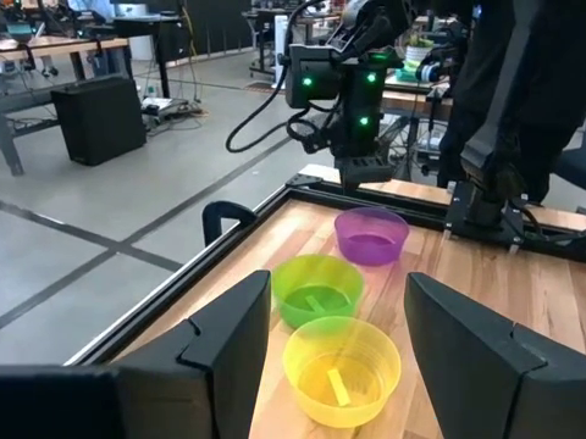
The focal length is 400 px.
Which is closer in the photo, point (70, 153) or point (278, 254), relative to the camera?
point (278, 254)

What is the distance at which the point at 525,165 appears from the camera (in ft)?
1.937

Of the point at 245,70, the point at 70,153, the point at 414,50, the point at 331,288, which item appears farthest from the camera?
the point at 245,70

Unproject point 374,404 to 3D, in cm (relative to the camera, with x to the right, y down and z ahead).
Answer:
(7.5, 17.2, 36.2)

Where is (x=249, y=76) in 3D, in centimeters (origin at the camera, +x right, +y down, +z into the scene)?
(-63.6, -211.3, 587.1)

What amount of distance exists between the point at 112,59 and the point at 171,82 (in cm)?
157.6

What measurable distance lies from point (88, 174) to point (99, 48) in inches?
44.80

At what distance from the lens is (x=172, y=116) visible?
4226 millimetres

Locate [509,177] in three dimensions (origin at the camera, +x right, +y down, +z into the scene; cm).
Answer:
(32.5, -6.3, 57.8)

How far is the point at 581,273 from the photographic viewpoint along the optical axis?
1.880ft

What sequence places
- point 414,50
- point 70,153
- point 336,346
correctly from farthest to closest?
point 70,153
point 414,50
point 336,346

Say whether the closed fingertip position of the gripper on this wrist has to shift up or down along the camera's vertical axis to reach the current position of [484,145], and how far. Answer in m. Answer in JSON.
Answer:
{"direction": "up", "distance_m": 0.129}

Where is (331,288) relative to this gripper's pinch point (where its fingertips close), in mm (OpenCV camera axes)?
(40, 77, 447)

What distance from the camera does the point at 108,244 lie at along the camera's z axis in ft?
7.222

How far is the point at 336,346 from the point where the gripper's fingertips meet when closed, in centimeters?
36.2

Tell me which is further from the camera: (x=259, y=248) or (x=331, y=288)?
(x=259, y=248)

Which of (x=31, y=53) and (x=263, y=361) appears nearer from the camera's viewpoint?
(x=263, y=361)

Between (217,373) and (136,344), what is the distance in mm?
460

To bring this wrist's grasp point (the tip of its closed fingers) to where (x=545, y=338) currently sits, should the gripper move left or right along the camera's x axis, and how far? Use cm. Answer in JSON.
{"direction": "right", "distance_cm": 2.9}

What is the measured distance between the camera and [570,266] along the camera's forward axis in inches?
23.28

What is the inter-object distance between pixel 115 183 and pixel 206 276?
259.3cm

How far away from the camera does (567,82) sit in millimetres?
508

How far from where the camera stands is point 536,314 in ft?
1.655

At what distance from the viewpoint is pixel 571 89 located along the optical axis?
512 millimetres

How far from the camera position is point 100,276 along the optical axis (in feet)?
6.443

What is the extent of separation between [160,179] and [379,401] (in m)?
2.820

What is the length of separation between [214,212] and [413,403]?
435 millimetres
